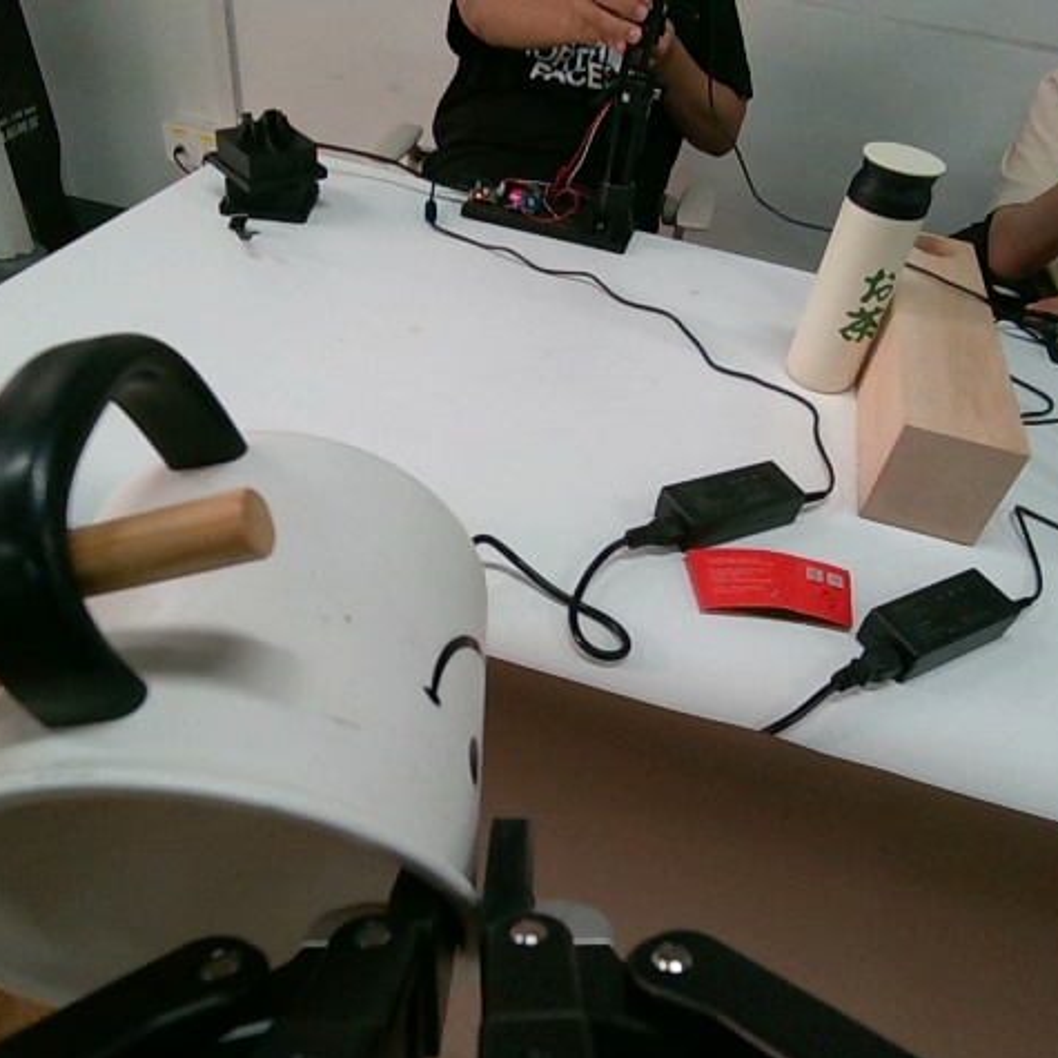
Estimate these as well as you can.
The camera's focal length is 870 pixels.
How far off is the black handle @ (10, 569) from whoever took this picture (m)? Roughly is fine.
It's 0.09 m away.
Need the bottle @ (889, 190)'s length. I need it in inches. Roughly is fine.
That's around 8 in.
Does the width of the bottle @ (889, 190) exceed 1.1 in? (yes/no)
yes
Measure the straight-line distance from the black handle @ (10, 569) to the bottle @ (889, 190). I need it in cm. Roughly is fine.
Best guess: 76 cm.
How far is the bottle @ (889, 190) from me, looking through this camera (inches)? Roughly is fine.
Approximately 28 in.
